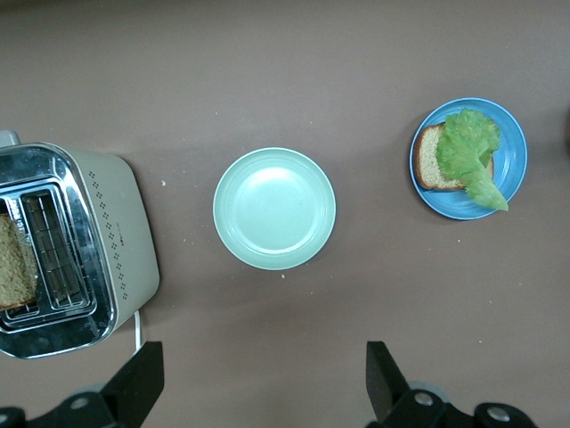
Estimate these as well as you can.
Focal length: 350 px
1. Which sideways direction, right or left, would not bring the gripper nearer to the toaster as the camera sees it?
Right
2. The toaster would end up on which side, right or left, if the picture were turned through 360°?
Left
